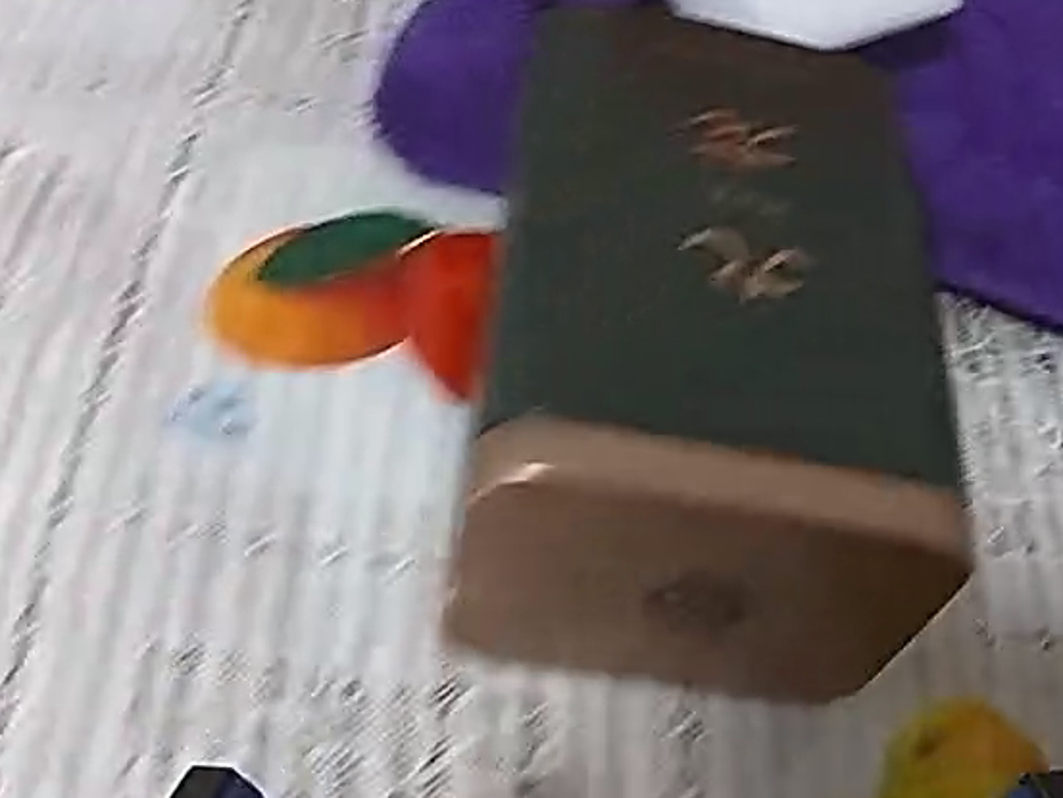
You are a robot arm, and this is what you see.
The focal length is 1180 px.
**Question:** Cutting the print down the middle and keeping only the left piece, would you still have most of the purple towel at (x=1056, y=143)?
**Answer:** No

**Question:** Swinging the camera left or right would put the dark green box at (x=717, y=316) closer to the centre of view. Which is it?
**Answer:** Right

